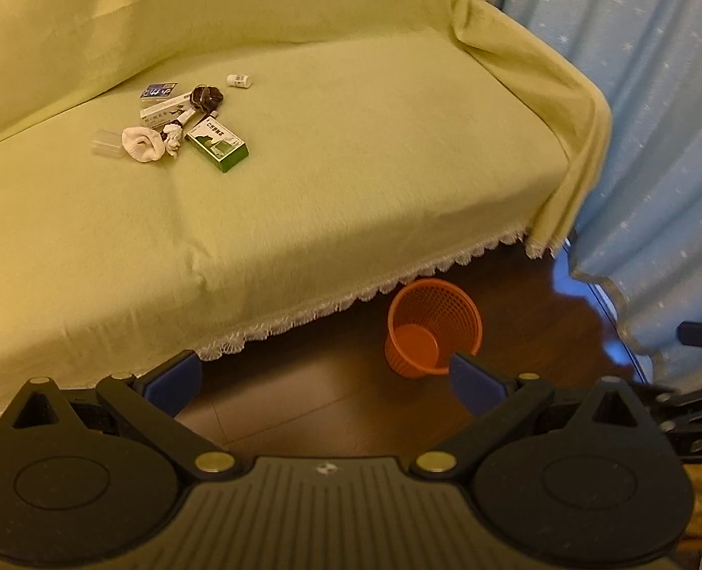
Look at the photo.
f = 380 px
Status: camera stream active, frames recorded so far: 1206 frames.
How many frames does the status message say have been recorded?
1206 frames
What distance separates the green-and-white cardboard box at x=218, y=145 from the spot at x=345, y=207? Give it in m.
0.239
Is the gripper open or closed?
The gripper is open, with its two fingers well apart.
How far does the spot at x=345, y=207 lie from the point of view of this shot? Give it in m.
0.595
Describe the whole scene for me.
A sofa draped in a yellowish cover with a lacy fringe holds a small pile of boxes, crumpled items and a little white bottle. An empty orange plastic basket stands on the dark brown floor in front of it, and a light blue curtain hangs on the right. Black gripper parts are visible along the bottom of the view.
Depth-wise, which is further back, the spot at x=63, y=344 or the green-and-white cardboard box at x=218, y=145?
green-and-white cardboard box at x=218, y=145
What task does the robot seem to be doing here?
It seems to be tidying up, perhaps by moving the small items into the basket.
